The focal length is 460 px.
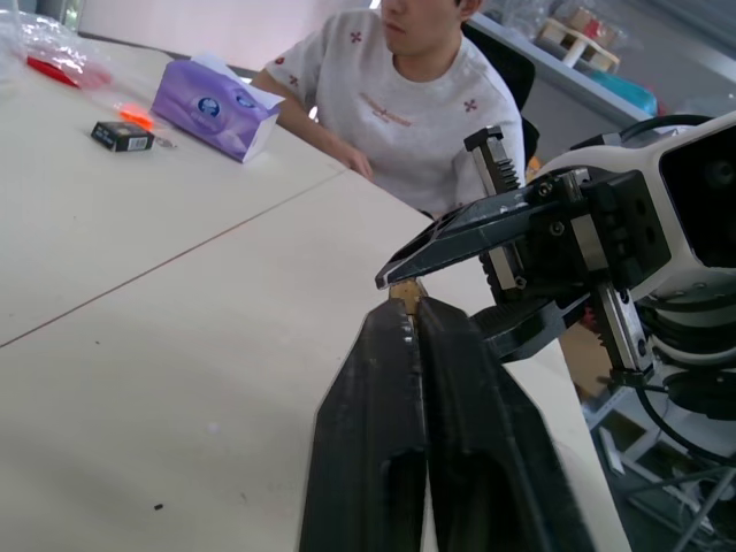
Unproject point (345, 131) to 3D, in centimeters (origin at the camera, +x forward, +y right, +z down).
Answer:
(93.6, -4.9, -30.5)

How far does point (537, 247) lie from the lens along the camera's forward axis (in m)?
0.16

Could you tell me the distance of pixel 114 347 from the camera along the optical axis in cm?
23.6

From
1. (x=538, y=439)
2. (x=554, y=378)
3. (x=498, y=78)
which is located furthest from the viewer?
(x=498, y=78)

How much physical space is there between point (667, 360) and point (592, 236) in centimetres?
19.0

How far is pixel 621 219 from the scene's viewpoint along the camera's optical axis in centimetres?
14.6

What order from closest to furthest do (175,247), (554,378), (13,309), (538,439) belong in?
(538,439) < (13,309) < (175,247) < (554,378)

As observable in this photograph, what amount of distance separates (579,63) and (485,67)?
77.5cm

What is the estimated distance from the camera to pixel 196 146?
0.51 metres

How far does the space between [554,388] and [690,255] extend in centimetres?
35.4

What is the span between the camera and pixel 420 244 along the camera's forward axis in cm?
12.0

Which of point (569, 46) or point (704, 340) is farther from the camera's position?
point (569, 46)

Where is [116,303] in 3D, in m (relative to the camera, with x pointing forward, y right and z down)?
(0.262, -0.147, 0.014)

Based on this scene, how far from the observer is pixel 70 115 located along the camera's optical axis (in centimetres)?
42.3

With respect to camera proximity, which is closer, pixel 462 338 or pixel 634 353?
pixel 462 338

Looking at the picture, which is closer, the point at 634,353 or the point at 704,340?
the point at 634,353

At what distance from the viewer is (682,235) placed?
0.14 meters

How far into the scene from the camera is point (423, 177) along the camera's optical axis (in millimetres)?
936

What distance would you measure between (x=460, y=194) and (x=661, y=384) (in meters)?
0.66

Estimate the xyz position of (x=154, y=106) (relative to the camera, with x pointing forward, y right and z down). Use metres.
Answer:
(0.508, -0.243, -0.196)

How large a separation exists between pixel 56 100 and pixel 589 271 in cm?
49.9

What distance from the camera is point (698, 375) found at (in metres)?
0.28

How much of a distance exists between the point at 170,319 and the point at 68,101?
315mm
